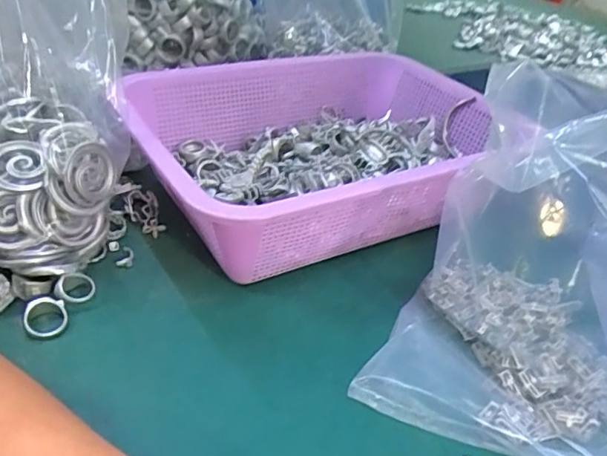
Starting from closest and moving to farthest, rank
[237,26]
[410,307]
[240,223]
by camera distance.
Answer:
[240,223] → [410,307] → [237,26]

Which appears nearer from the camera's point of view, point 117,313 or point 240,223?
point 240,223

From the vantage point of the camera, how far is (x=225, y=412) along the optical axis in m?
0.288

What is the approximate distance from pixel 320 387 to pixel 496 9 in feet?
3.166

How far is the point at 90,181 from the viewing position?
0.346m

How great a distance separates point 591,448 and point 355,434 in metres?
0.122

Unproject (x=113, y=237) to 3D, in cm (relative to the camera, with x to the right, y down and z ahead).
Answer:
(-13.5, 0.7, 38.8)

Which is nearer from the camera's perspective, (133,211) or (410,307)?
(410,307)

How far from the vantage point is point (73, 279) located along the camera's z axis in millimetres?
339

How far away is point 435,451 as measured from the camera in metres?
0.282

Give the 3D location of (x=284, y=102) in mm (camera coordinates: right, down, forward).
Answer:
(-18, -118, 516)

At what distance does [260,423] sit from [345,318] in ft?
0.321

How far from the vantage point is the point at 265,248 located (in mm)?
339

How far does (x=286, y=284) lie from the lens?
1.238ft

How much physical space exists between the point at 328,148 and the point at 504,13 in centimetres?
73.3

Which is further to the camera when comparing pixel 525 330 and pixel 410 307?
pixel 410 307

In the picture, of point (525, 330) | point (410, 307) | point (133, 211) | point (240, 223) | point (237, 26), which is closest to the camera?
point (240, 223)

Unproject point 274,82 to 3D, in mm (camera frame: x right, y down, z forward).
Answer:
(-27, -134, 503)

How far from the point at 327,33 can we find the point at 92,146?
0.330 meters

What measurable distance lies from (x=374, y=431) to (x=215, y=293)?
137 millimetres

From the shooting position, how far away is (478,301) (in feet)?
1.129

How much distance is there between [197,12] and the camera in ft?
1.821

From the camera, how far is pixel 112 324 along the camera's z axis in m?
0.328
